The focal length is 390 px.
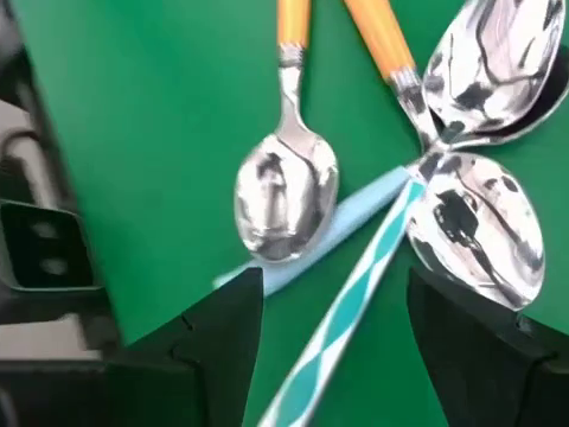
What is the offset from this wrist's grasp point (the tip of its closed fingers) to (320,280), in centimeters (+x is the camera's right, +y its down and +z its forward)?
(0.1, 0.8, 4.4)

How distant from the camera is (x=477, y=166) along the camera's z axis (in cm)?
13.1

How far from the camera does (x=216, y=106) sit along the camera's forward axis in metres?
0.186

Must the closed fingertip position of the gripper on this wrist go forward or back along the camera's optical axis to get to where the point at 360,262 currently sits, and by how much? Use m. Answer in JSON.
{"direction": "forward", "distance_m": 0.031}

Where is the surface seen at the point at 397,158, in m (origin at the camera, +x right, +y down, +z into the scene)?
(0.045, -0.022, 0.153)

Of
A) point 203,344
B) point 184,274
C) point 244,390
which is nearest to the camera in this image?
point 203,344

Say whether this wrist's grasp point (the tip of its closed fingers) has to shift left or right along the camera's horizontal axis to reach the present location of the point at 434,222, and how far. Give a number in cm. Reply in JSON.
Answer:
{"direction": "right", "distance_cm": 3.8}

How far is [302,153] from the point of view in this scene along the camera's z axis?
0.148 m

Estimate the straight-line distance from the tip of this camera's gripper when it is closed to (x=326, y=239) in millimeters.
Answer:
38

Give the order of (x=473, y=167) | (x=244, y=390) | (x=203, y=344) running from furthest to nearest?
(x=473, y=167)
(x=244, y=390)
(x=203, y=344)

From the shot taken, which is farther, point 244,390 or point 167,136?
point 167,136

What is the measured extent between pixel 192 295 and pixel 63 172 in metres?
0.105

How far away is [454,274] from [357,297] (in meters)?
0.034

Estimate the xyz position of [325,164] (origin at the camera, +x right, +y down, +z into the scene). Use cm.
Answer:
(1.5, -1.8, 14.5)

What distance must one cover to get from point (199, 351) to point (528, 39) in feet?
0.451

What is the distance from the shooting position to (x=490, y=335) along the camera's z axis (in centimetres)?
6.7

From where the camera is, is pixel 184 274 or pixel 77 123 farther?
pixel 77 123

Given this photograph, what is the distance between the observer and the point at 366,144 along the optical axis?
0.520 ft

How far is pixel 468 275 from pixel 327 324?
5.1 centimetres

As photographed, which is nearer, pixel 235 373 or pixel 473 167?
pixel 235 373

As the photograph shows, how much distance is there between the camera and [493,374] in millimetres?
66

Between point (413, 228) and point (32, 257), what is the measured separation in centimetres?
15.1

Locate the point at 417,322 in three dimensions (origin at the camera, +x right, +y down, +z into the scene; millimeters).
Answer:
(34, 28, 97)

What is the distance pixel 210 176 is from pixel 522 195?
0.126 meters

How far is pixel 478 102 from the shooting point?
13.3cm

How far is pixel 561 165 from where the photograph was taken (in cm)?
13.4

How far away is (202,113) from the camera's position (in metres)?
0.188
